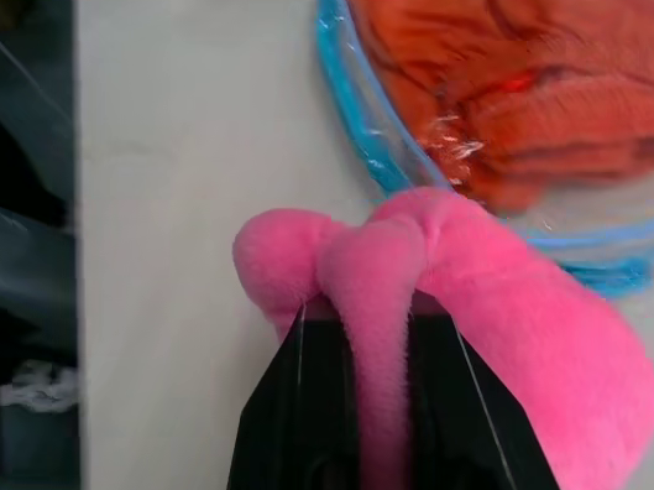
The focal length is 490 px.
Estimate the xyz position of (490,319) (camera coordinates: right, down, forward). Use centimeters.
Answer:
(3.1, 1.4, 9.4)

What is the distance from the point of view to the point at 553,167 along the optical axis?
8.51 inches

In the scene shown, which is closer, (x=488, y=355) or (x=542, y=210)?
(x=488, y=355)

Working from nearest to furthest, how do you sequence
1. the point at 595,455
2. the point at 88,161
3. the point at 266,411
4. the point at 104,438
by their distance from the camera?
the point at 266,411, the point at 595,455, the point at 104,438, the point at 88,161

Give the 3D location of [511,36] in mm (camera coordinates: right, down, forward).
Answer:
(91, -102, 242)

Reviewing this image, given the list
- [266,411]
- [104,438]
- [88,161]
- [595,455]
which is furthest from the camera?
[88,161]

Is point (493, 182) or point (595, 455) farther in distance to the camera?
point (493, 182)

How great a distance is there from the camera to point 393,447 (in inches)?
2.53

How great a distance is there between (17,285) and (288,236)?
380mm

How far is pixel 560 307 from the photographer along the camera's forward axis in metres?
0.099

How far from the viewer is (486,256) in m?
0.106

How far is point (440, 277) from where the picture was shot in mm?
100

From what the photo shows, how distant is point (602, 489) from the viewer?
85 mm

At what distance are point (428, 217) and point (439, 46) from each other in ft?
0.559

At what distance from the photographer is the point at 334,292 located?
78 mm

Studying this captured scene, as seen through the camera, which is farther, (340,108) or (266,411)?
(340,108)

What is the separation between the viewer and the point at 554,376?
89 mm

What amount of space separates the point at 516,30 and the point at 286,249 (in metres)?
0.208

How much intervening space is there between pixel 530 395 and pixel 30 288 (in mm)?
418

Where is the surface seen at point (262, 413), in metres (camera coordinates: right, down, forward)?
(-0.008, 0.021, 0.061)

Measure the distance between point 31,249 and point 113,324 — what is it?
0.773ft

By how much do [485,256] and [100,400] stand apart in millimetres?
174

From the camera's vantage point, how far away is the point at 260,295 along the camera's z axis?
100mm
